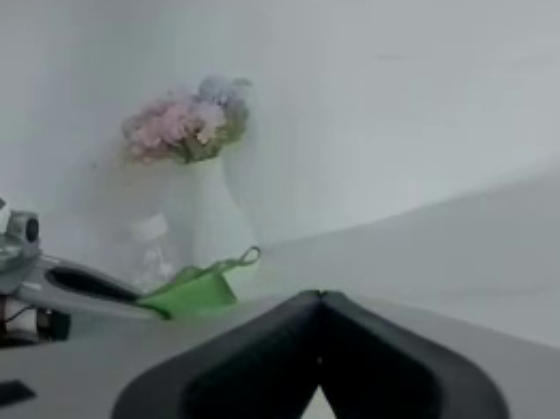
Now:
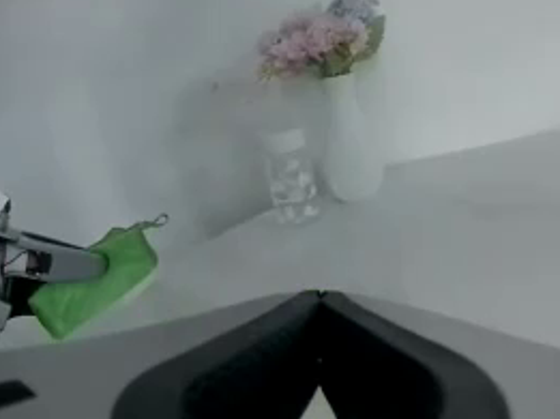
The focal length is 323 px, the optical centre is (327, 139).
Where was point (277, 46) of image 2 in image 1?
[137, 132]
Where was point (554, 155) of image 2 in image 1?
[444, 229]
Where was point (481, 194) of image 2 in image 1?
[357, 279]
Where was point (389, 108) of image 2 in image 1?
[271, 188]
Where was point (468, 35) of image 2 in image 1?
[351, 110]
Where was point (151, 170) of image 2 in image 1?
hidden
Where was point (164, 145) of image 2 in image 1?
[46, 223]
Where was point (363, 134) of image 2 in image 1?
[233, 219]
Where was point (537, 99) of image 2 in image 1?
[430, 170]
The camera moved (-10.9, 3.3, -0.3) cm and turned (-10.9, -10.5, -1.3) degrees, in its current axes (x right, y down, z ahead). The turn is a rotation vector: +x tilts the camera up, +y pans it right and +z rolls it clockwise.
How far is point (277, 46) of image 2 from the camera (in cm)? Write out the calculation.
Same point in image 1: (137, 132)
Lens distortion: too large to triangulate
Depth by eye: about 43.5 cm
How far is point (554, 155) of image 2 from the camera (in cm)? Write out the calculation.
Same point in image 1: (444, 229)
Lens distortion: too large to triangulate
Depth by eye: about 51.3 cm
